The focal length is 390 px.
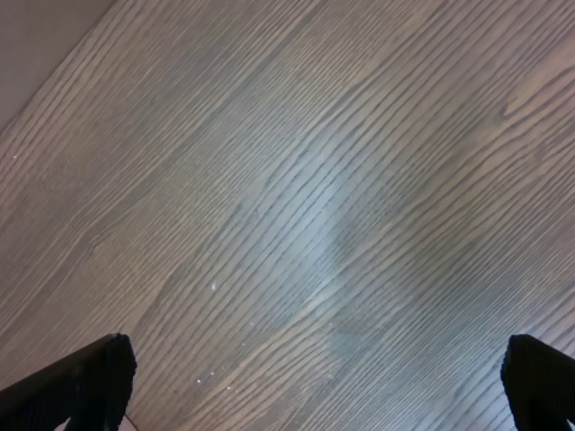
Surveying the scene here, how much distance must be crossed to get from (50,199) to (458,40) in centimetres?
46.6

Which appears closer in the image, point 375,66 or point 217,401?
point 375,66

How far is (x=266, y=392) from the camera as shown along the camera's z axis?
411mm

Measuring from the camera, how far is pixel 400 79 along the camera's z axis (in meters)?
0.377

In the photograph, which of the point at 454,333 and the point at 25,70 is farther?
the point at 25,70

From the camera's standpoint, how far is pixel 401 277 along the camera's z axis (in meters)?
0.381

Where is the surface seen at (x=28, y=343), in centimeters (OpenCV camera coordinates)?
(-29.6, 14.6, 46.3)

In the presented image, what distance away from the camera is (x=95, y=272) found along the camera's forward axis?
17.51 inches

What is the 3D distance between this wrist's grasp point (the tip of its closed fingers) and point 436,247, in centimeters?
31.3

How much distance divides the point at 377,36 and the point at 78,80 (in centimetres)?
32.8

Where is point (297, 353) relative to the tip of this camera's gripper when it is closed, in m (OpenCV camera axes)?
(0.005, 0.109, 0.309)

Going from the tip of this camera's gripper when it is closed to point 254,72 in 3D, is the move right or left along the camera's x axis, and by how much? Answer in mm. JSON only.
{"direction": "left", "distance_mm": 39}

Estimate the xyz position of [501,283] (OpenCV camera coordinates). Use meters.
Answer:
(0.208, 0.066, 0.363)

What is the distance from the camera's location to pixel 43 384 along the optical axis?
71 mm

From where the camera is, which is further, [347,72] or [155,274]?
[155,274]

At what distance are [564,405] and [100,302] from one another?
1.510 feet

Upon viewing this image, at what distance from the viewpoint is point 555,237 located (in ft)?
1.158

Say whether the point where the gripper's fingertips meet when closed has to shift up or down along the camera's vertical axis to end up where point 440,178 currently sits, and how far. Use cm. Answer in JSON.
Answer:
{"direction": "up", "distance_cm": 7.0}

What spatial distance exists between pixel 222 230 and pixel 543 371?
36.2cm

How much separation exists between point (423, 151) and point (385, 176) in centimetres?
4.5

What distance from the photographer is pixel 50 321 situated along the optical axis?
0.457m

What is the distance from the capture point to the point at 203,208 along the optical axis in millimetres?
419

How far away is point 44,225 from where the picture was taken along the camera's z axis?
455 mm

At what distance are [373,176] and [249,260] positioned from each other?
6.05 inches

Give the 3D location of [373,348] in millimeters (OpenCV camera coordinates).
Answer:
(87, 135, 388)
